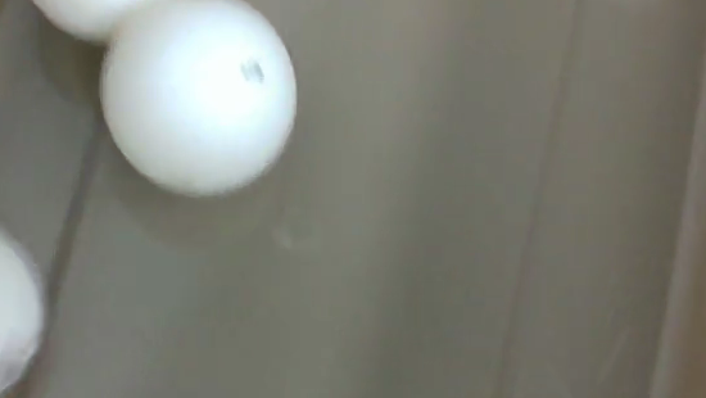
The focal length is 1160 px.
> please estimate depth for point 34,113
Roughly is fine.
~0.26 m
> Camera-to-point 665,114 range? Roughly is fine.
~0.28 m
> Work out how far point 221,322 is from the camera's viewpoint. Roughly is fine.
~0.25 m
> Tell me the distance from the camera to point 605,275. Roughly is fine.
~0.26 m
> How much distance separates the camera from point 36,243? Roughly is fine.
~0.25 m
> Kindly provide the distance between point 34,113 and point 605,275. Roughly is fine.
~0.13 m
